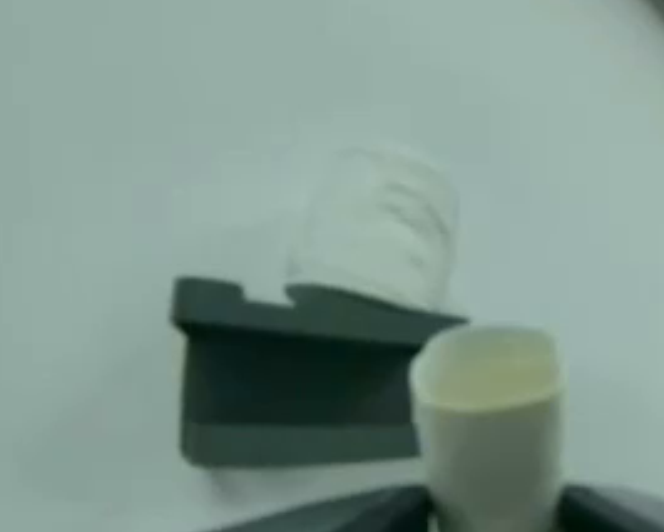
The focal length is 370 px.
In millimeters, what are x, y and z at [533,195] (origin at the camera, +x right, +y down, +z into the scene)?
(229, -90, 396)

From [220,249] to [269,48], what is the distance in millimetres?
192

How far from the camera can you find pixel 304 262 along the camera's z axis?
21.9 centimetres

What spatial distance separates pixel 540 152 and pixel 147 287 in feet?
1.45

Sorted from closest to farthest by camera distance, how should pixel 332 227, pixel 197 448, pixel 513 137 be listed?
pixel 197 448 → pixel 332 227 → pixel 513 137

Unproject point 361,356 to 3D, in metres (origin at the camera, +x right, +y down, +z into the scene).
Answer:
(0.020, 0.069, 0.288)

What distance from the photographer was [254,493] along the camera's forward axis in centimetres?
24.7

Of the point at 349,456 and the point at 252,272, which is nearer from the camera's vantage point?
the point at 349,456

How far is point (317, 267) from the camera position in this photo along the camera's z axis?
0.700 ft

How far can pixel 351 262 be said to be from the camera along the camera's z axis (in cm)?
20.8

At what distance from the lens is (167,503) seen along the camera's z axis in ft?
0.76

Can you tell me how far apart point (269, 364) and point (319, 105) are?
223mm

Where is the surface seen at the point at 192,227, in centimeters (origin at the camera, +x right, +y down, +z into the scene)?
(-10.0, -2.8, 28.6)

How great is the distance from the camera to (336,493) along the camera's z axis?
25.8 centimetres

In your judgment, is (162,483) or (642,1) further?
(642,1)

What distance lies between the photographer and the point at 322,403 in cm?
27.0

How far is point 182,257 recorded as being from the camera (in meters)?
0.28

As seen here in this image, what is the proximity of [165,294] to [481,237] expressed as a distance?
0.28 meters

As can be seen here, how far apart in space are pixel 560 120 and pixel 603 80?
0.23 meters

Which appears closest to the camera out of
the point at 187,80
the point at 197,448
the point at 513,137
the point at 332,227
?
the point at 197,448

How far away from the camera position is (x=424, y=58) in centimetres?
39.8

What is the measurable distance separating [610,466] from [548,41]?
0.66 metres
